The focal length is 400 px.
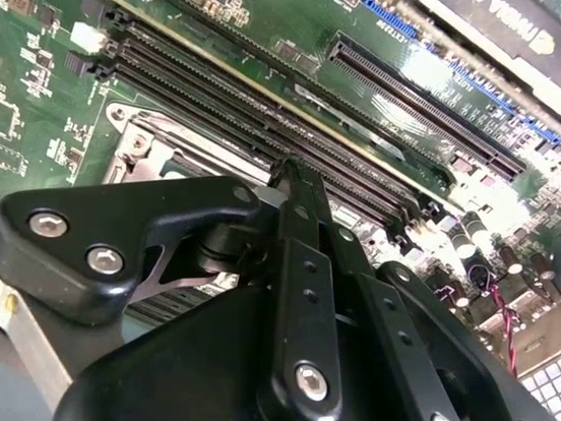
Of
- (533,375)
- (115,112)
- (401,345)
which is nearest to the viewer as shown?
(401,345)

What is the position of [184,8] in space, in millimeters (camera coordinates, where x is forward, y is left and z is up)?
(134, 33, 68)

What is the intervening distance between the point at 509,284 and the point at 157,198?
17.8 centimetres

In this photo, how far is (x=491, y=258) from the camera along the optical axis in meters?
0.20

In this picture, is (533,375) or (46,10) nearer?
(46,10)

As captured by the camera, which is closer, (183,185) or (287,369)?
(287,369)

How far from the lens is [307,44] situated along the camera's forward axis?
0.14m

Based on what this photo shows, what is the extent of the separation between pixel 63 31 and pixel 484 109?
0.531 ft

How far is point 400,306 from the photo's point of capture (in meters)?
0.10

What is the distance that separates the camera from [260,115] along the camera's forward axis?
15.7cm

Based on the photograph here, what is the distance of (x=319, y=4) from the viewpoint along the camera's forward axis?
138 millimetres

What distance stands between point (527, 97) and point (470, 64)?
1.5cm

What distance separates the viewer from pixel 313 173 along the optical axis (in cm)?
15.4

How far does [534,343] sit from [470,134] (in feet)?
0.36

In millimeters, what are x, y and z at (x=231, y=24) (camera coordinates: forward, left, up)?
(143, 18, 66)

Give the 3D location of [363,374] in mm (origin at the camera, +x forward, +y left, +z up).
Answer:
(81, -17, -33)

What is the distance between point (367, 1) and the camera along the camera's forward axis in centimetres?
12.8

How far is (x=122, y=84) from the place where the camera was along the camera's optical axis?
156mm

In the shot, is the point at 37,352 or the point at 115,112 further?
the point at 115,112

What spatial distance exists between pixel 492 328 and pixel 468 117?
109mm

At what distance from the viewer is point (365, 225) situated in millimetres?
189

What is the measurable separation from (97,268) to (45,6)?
0.398 feet

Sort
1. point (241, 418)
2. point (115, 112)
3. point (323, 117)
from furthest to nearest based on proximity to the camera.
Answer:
point (115, 112)
point (323, 117)
point (241, 418)
